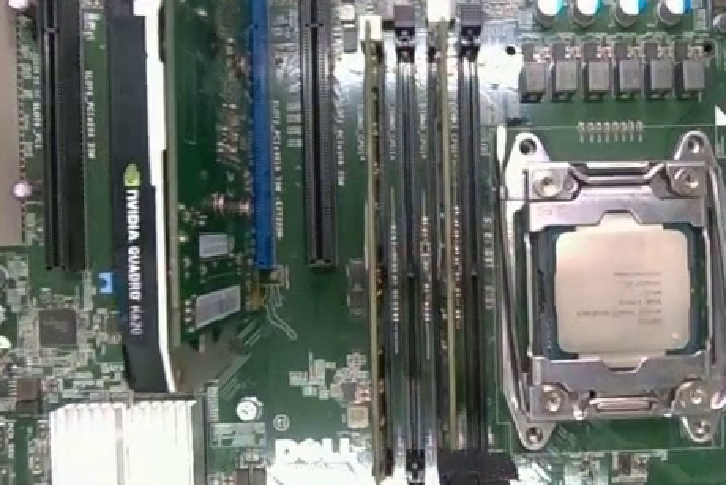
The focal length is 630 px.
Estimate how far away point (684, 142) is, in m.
0.20
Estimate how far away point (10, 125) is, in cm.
19.4
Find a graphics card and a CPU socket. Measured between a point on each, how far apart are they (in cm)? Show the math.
Graphics card: pixel (142, 201), depth ≈ 13.3 cm
CPU socket: pixel (619, 286), depth ≈ 19.9 cm
Gap in the image plane ≈ 12.3 cm
Depth gap = 19.9 − 13.3 = 6.6 cm
Distance = √(gap in the image plane² + depth gap²) = √(12.3² + 6.6²) = 14.0 cm
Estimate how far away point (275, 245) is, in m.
0.20
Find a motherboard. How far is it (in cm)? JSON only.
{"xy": [329, 375], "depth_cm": 20.4}
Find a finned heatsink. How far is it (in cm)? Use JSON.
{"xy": [123, 473], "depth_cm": 19.2}
